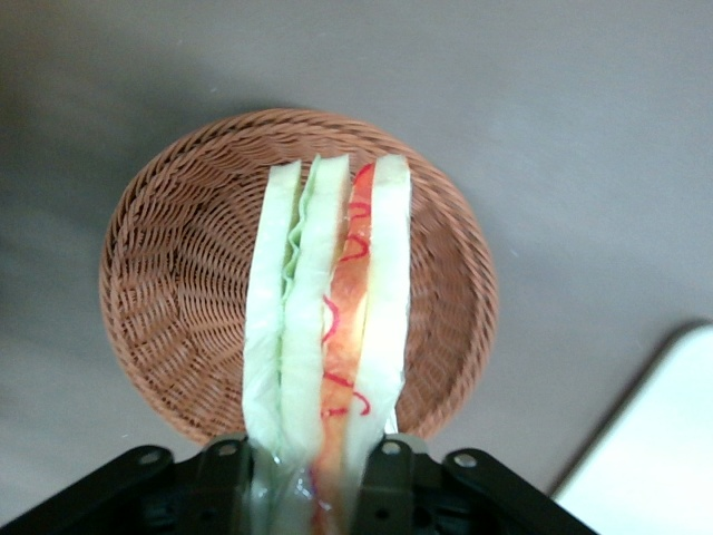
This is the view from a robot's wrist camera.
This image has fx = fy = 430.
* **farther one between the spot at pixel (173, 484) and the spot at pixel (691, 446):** spot at pixel (691, 446)
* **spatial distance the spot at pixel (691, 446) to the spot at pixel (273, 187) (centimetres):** 47.8
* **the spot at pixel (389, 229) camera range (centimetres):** 13.5
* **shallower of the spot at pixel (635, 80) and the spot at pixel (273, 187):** spot at pixel (273, 187)
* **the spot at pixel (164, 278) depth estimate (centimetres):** 35.5
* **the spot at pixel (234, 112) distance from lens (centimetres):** 32.2
